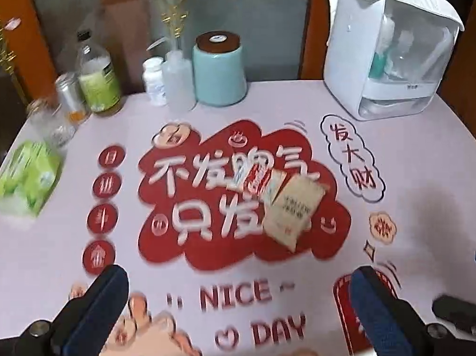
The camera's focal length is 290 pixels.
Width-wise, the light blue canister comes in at 10.0 centimeters.
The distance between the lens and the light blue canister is 52.5 centimeters.
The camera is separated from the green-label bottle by 50.4 centimeters.
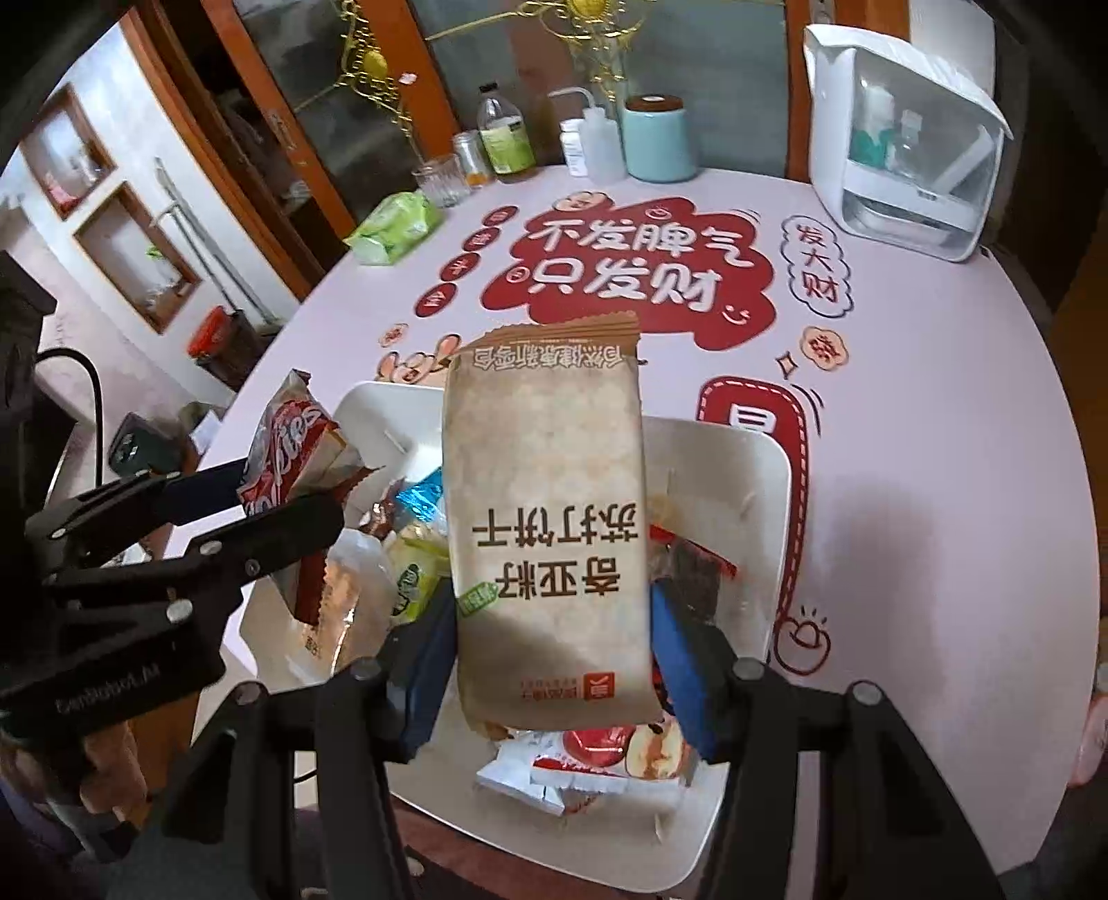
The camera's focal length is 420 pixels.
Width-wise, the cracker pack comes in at 5.5 centimeters.
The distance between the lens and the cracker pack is 11.4 centimeters.
